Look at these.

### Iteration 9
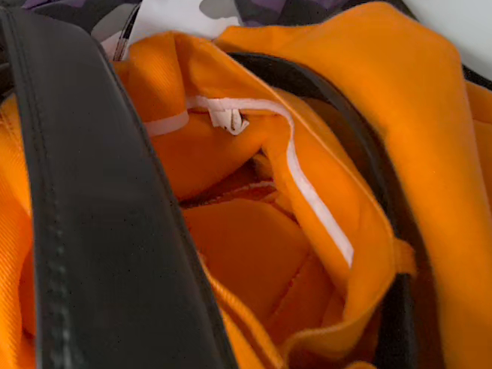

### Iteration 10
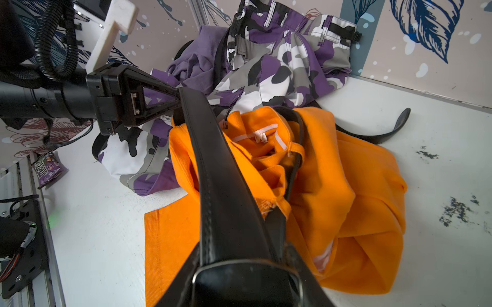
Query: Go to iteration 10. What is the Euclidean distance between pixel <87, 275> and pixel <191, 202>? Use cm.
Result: Approximately 20.6 centimeters
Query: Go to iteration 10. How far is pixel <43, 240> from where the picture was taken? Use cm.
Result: Approximately 35.6 centimeters
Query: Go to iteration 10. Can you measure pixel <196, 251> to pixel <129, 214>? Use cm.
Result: Approximately 35.1 centimeters
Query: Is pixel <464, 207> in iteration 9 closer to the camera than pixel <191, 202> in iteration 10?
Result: Yes
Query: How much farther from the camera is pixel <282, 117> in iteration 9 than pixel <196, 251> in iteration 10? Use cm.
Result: 13.8 centimeters
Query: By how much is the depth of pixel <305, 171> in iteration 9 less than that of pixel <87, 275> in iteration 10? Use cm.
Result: 8.9 centimeters
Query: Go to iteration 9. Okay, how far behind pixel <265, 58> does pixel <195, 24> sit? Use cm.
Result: Approximately 6.6 centimeters
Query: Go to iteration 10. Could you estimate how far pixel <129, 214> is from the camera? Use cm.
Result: Approximately 35.1 centimeters
